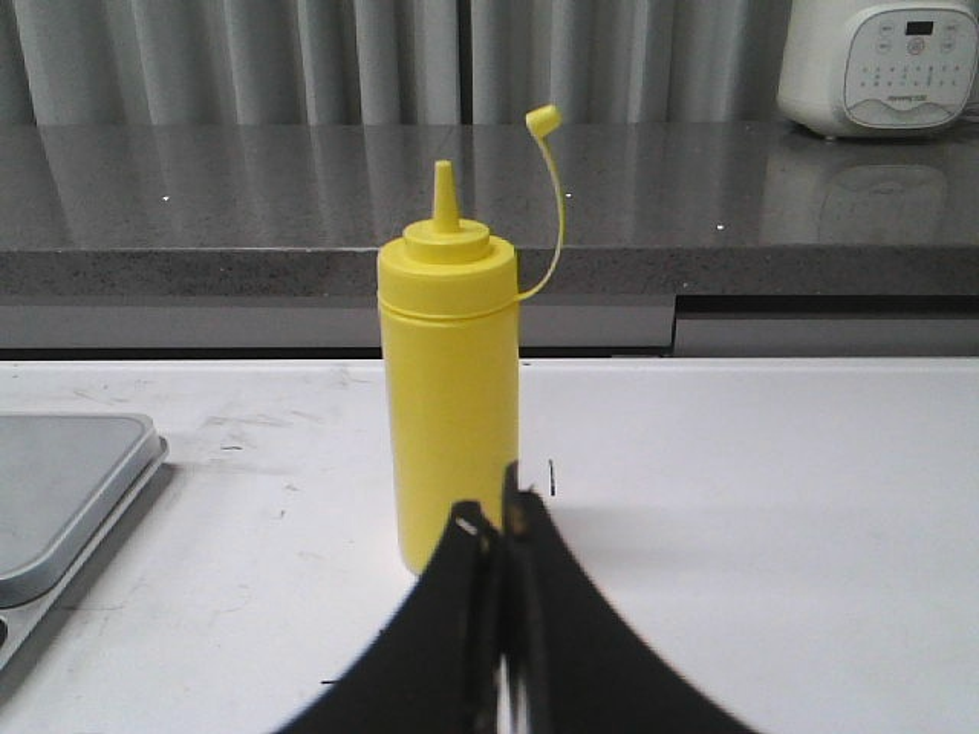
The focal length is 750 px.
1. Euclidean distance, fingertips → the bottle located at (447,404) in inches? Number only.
8.1
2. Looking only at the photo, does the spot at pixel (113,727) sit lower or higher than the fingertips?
lower
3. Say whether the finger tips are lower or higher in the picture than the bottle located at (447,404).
lower
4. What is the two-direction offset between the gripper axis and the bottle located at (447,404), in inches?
0.8 left, 2.5 down
